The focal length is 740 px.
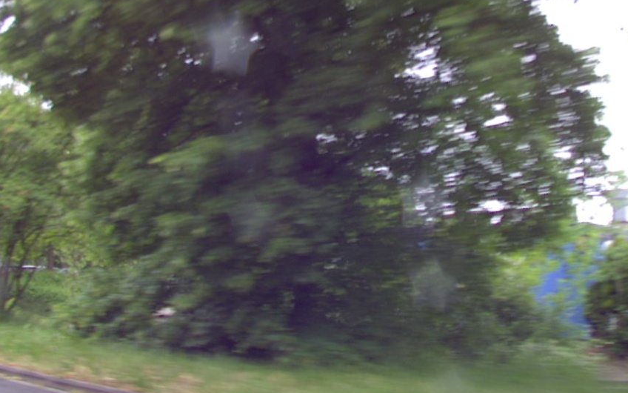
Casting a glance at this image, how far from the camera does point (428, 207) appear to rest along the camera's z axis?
1196 centimetres

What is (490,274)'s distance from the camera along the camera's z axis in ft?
39.1

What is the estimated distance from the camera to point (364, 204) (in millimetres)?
9901

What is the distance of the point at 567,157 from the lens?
444 inches

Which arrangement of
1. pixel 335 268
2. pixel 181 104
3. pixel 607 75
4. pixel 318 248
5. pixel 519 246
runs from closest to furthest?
pixel 318 248
pixel 335 268
pixel 607 75
pixel 181 104
pixel 519 246

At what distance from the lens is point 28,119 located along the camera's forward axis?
17057 mm

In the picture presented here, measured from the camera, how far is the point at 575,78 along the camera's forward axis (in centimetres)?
1120

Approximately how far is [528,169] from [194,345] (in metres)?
7.63

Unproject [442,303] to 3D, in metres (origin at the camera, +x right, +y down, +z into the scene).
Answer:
(1.79, 1.45, 10.17)

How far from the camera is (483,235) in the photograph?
42.1ft

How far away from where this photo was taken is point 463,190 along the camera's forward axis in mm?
13422

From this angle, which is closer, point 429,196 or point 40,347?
point 40,347

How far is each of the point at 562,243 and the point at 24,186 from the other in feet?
36.1

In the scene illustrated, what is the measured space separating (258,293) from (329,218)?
1.53m

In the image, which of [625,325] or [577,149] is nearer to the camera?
[577,149]

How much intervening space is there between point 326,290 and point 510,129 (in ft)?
13.8

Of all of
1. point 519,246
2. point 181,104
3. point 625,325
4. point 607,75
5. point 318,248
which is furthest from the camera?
point 625,325

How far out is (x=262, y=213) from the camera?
842cm

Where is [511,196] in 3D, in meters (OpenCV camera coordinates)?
(3.93, 0.00, 14.65)

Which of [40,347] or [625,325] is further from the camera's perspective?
[625,325]

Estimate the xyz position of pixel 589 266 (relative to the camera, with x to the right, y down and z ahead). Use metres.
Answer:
(7.60, 1.87, 20.21)

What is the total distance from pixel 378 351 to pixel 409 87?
3.17m

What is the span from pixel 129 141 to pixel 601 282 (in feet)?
57.6
